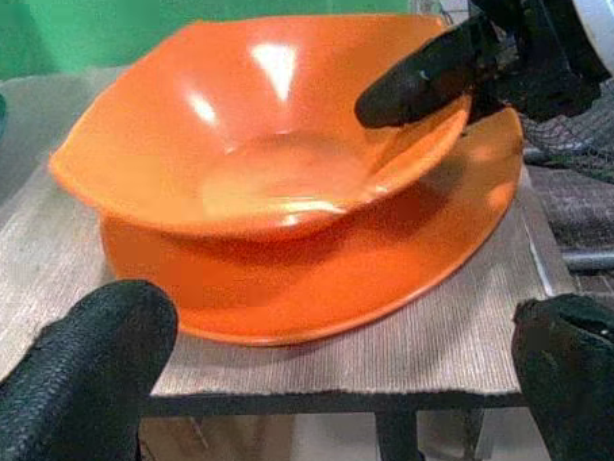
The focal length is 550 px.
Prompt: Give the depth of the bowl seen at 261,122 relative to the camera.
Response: About 33 cm.

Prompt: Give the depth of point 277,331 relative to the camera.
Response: About 21 cm.

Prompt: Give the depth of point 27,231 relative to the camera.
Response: About 30 cm.

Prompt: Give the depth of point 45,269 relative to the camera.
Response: About 28 cm.

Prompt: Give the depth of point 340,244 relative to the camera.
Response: About 25 cm.

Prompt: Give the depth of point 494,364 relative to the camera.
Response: About 20 cm.

